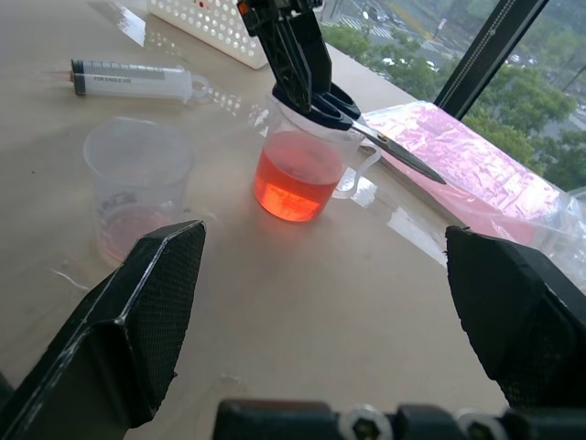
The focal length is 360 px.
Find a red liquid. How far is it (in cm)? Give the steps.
Pixel: (298, 185)
Edges: (259, 161), (331, 192)
Size in pixels = sqrt((331 - 259)^2 + (192 - 161)^2) = 78 px
True size: about 7.4 cm
Depth = focal length * true size / size in pixels = 360 * 7.4 / 78 = 34.2 cm
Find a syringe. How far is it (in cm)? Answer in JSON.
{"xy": [108, 78], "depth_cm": 36.9}
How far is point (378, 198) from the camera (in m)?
0.43
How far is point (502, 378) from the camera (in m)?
0.07
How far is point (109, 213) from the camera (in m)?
0.23
